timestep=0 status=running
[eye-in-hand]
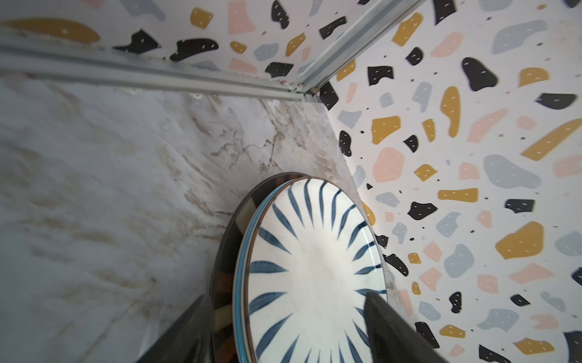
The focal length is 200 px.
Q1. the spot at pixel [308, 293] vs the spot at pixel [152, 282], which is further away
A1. The spot at pixel [308, 293].

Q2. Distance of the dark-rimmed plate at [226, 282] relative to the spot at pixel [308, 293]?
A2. 82 mm.

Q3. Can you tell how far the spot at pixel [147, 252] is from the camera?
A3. 133 mm.

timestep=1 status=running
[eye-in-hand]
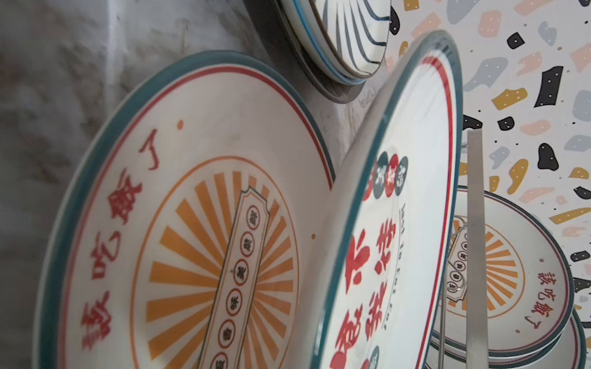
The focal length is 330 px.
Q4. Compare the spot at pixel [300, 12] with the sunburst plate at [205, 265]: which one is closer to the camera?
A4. The sunburst plate at [205, 265].

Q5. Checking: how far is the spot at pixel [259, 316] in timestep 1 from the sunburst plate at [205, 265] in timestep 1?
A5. 52 mm.

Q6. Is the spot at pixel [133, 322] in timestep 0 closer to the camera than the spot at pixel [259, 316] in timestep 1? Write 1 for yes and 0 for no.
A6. 1

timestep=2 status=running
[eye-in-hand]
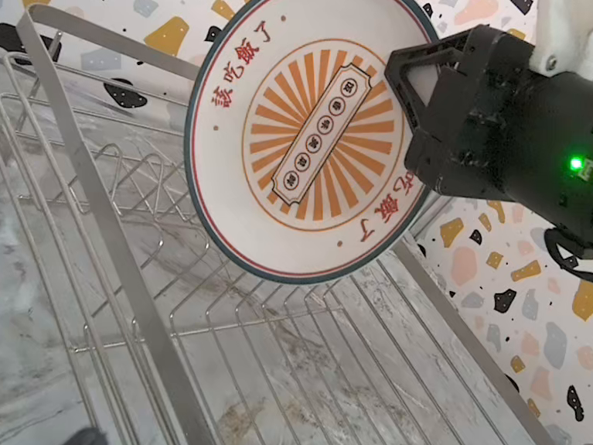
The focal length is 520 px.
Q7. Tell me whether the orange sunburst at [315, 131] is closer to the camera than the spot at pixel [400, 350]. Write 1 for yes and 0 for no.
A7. 1

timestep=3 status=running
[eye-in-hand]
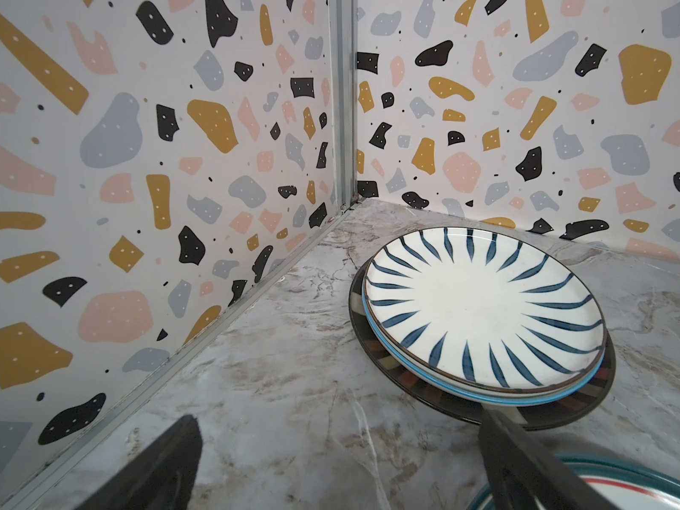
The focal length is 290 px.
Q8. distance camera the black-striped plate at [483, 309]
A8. 263 mm.

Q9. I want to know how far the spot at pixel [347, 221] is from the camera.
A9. 464 mm.

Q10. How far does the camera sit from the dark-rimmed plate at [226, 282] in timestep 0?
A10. 138 mm.

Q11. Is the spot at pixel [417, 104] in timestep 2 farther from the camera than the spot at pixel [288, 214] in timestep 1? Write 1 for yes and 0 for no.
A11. 1

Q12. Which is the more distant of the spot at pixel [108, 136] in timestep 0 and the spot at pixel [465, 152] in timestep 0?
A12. The spot at pixel [465, 152] in timestep 0.

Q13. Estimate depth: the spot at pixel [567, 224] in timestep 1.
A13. 586 mm.

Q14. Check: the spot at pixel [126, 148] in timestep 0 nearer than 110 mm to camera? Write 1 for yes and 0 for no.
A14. 0

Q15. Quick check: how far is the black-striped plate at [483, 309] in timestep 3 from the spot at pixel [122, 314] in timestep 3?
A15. 344 mm.

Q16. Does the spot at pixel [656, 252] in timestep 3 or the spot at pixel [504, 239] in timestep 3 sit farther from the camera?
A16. The spot at pixel [656, 252] in timestep 3.

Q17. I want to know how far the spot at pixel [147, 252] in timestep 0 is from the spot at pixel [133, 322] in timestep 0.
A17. 37 mm.

